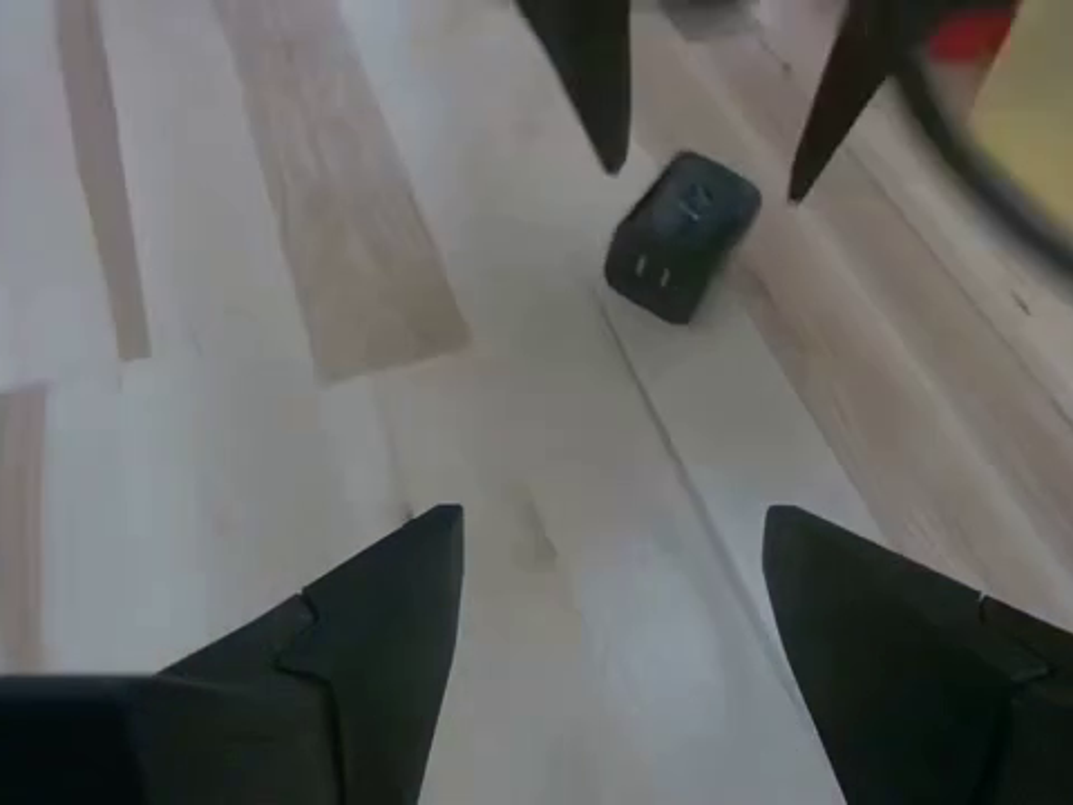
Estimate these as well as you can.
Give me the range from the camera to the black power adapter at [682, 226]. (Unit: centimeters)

20.8 centimeters

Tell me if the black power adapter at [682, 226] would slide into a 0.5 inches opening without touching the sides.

No

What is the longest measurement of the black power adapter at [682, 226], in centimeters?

4.8 centimeters

